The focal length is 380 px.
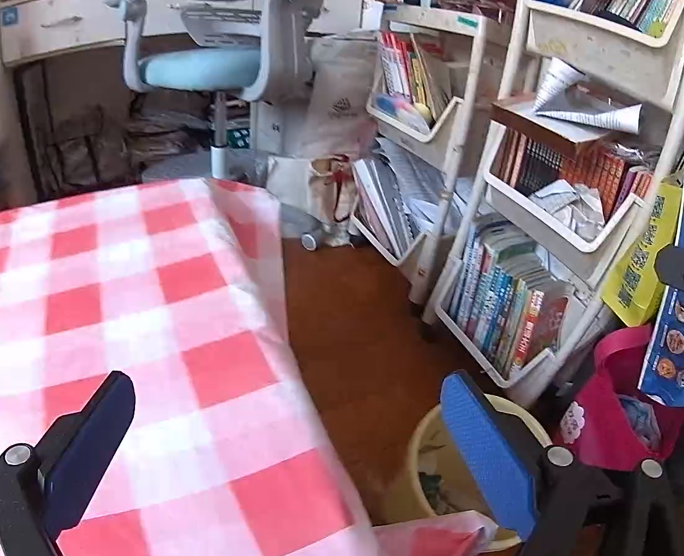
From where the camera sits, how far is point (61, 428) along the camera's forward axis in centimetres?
7.0

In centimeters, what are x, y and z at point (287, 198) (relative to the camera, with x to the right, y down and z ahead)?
(-15.0, -22.1, 103.9)

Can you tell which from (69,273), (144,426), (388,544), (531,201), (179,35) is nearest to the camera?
(144,426)

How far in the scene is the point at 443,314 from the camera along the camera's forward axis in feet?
2.517

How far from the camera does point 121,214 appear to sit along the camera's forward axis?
0.379 metres

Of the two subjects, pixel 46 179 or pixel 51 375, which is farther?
pixel 46 179

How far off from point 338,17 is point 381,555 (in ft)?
4.609

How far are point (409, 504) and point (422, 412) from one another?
362 millimetres

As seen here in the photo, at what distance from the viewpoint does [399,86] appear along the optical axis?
0.784 meters

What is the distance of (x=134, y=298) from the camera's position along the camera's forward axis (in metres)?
0.289

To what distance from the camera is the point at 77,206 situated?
0.379m

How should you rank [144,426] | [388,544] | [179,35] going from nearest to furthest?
1. [144,426]
2. [388,544]
3. [179,35]

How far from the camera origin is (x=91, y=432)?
75 mm

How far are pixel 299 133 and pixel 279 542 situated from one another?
37.45 inches

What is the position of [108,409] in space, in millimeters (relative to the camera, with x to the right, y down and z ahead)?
(-63, 37, 86)

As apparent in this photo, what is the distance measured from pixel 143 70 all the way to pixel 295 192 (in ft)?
1.698

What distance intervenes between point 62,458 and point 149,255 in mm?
307

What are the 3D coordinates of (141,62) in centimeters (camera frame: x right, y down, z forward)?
(-41.5, -46.7, 64.3)

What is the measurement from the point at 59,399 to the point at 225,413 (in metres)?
0.122

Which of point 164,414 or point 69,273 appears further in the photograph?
point 69,273

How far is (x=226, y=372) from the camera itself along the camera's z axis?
24.8cm

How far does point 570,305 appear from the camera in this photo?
0.727 meters

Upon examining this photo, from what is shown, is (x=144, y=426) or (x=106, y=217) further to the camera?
(x=106, y=217)
